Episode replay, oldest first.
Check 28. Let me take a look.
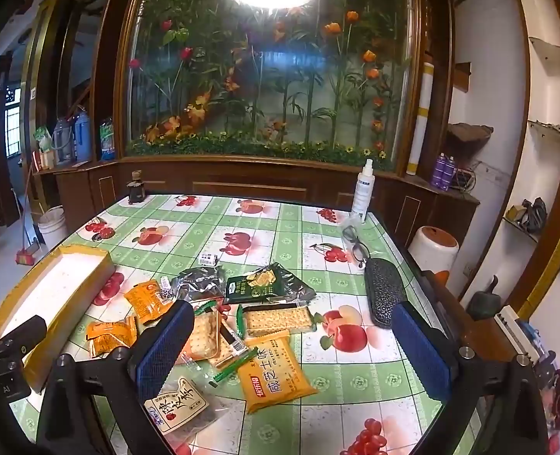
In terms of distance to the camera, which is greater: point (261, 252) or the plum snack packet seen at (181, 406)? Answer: point (261, 252)
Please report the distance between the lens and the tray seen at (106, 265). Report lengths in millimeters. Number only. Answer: 338
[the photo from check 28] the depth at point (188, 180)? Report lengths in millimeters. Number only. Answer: 1329
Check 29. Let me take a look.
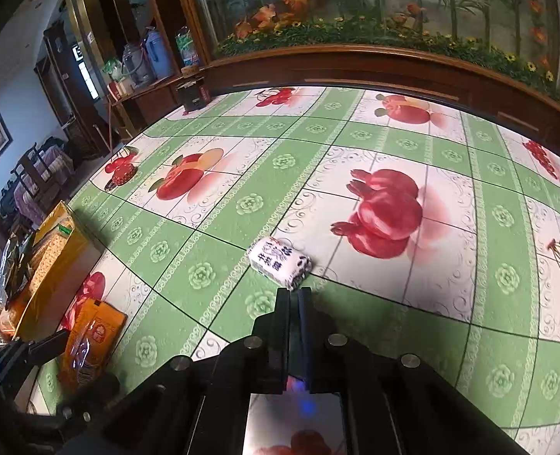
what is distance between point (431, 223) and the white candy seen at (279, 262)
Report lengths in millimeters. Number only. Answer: 107
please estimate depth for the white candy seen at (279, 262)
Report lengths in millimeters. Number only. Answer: 136
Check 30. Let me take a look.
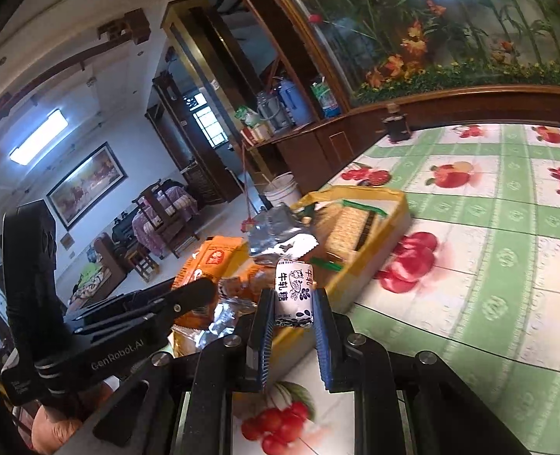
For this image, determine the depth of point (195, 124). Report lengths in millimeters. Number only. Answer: 3382
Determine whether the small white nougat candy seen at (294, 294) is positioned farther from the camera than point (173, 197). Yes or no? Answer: no
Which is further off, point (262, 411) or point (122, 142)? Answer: point (122, 142)
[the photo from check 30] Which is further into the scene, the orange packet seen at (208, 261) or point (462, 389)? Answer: orange packet seen at (208, 261)
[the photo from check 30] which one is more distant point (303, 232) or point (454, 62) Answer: point (454, 62)
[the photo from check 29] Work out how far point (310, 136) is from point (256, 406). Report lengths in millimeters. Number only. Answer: 238
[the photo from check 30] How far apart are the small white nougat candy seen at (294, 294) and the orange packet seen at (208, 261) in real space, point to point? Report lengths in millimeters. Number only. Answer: 96
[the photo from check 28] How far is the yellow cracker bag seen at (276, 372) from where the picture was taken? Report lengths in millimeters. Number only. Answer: 231
